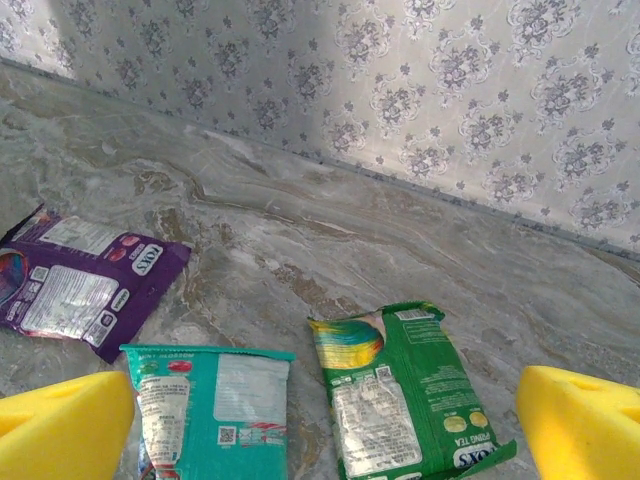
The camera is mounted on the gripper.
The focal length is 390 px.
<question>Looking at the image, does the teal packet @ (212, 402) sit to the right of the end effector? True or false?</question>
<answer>false</answer>
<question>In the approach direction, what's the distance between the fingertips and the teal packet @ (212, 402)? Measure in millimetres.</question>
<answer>133 millimetres</answer>
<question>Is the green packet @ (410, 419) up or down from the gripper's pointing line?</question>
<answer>down</answer>
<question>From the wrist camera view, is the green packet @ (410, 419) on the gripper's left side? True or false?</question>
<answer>false</answer>
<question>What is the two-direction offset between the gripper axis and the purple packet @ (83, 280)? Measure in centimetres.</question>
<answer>left by 21.1 centimetres / down by 10.7 centimetres</answer>
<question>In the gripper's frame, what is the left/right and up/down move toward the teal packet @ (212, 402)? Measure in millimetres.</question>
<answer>left by 78 millimetres / down by 152 millimetres</answer>
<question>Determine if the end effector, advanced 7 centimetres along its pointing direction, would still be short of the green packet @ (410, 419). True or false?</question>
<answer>true</answer>
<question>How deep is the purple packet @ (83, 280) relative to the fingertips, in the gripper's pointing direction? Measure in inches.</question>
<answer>8.9 inches</answer>
